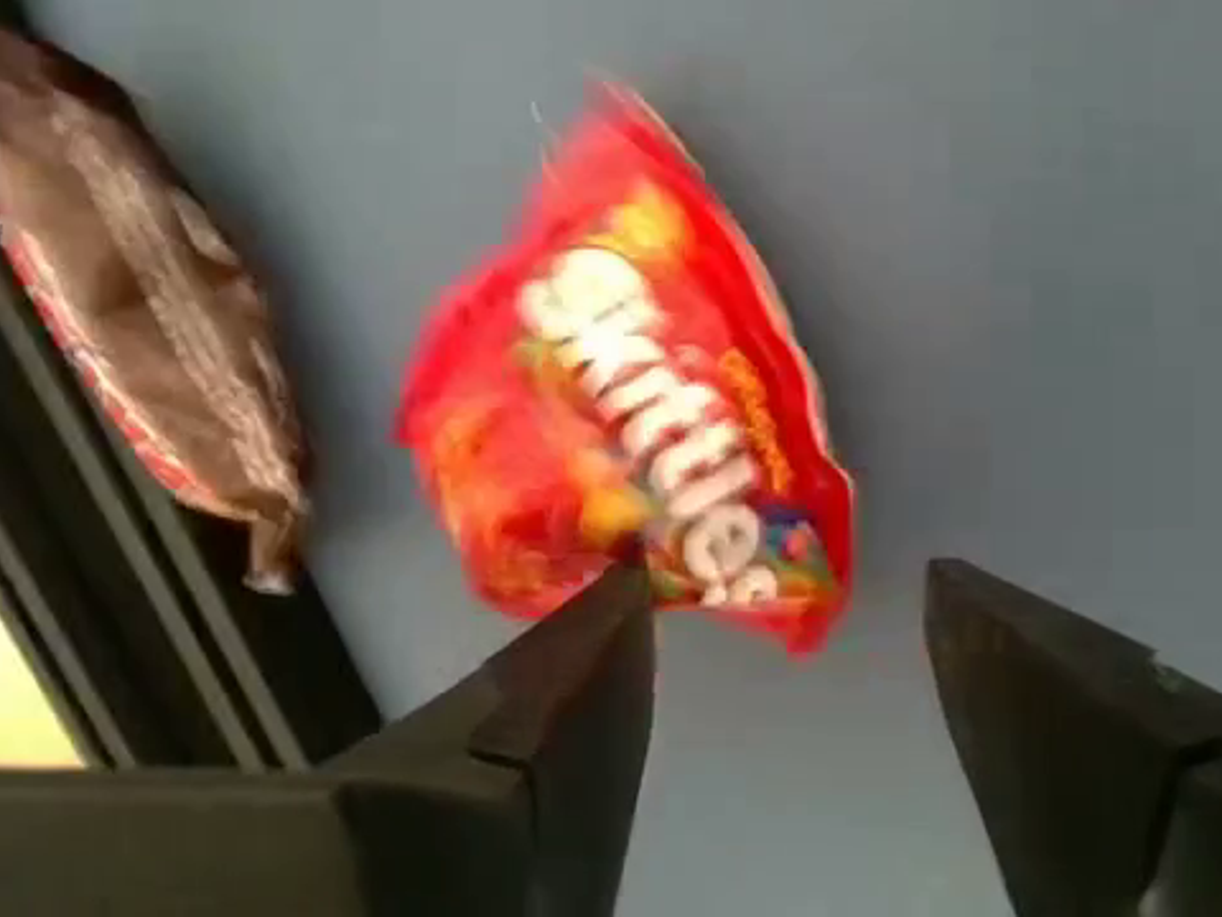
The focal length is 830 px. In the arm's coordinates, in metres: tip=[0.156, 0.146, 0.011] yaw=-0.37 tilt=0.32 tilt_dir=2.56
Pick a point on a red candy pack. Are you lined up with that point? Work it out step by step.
Red candy pack: at (642, 472)
Spot straight below the gripper: (788, 608)
Error right in the image ≈ -0.019 m
Error up in the image ≈ 0.018 m
Image right, in the arm's axes = (cos(yaw), sin(yaw)) = (cos(-0.37), sin(-0.37)) = (0.932, -0.362)
Image up, in the arm's axes = (-sin(yaw), cos(yaw)) = (0.362, 0.932)
Move = error right × image right + error up × image up = -0.019 × (0.932, -0.362) + 0.018 × (0.362, 0.932) = (-0.011, 0.024) m
New position = tip + move = (0.156, 0.146) + (-0.011, 0.024) = (0.145, 0.170) m
Distance to move = √((-0.011)² + 0.024²) = 0.026 m
Lined up (within 0.02 m)? 0.026 ≥ 0.02, so no
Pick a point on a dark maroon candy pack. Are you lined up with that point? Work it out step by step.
Dark maroon candy pack: at (133, 281)
Spot straight below the gripper: (788, 608)
Error right in the image ≈ -0.104 m
Error up in the image ≈ 0.041 m
Image right, in the arm's axes = (cos(yaw), sin(yaw)) = (cos(-0.37), sin(-0.37)) = (0.932, -0.362)
Image up, in the arm's axes = (-sin(yaw), cos(yaw)) = (0.362, 0.932)
Move = error right × image right + error up × image up = -0.104 × (0.932, -0.362) + 0.041 × (0.362, 0.932) = (-0.082, 0.076) m
New position = tip + move = (0.156, 0.146) + (-0.082, 0.076) = (0.074, 0.222) m
Distance to move = √((-0.082)² + 0.076²) = 0.112 m
Lined up (within 0.02 m)? 0.112 ≥ 0.02, so no
